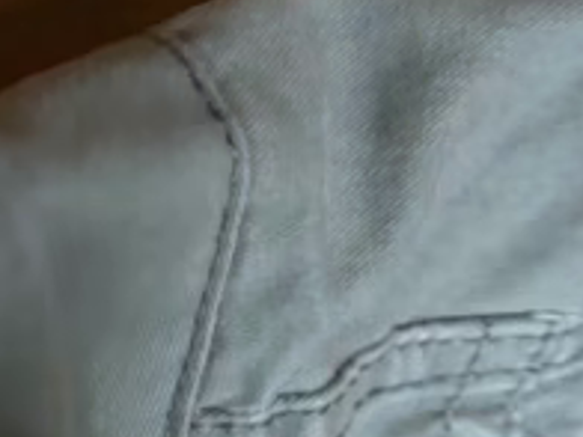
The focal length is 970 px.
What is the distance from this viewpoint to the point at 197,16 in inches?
4.75

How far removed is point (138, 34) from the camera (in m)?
0.13

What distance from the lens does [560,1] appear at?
0.15 meters

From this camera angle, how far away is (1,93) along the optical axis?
4.66 inches

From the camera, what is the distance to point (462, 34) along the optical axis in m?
0.14

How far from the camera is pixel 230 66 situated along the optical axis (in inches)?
4.72

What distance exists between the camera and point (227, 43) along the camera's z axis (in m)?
0.12

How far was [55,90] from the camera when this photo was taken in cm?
11.1
